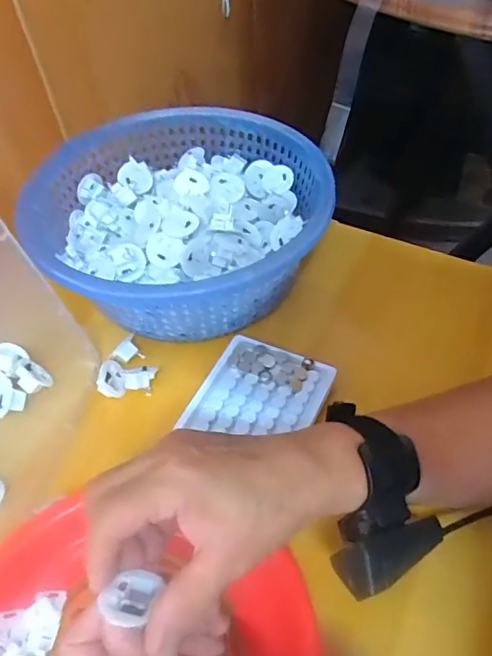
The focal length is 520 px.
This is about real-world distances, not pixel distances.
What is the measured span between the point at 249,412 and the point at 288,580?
5.18 inches

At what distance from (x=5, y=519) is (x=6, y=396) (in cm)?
10.2

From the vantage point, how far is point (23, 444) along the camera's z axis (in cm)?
44.0

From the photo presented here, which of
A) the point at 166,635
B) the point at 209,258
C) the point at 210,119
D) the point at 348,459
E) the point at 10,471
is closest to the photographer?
the point at 166,635

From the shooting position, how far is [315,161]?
0.516m

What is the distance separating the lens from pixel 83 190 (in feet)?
1.794

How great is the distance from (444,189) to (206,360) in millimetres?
1092

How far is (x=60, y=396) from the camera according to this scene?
1.516 ft

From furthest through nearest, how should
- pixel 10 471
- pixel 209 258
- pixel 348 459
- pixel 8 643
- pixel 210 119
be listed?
pixel 210 119, pixel 209 258, pixel 10 471, pixel 8 643, pixel 348 459

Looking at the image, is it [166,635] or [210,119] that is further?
[210,119]

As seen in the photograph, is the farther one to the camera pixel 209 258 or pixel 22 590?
pixel 209 258

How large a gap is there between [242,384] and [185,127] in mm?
306

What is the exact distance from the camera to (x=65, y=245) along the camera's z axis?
51.7 cm

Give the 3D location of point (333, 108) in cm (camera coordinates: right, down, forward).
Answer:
(8.9, -21.7, 52.7)

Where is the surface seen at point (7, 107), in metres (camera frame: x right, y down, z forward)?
(-0.227, -0.211, 0.536)

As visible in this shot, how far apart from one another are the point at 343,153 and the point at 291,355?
3.640 ft

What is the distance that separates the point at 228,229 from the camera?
471 mm

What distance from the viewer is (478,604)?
33.5 centimetres

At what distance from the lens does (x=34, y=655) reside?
0.329 meters

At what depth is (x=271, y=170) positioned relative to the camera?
21.92 inches

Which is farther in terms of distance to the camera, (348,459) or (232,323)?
(232,323)

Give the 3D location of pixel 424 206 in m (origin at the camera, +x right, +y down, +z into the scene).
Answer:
(0.487, -0.325, 1.397)

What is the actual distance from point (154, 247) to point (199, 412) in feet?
0.508
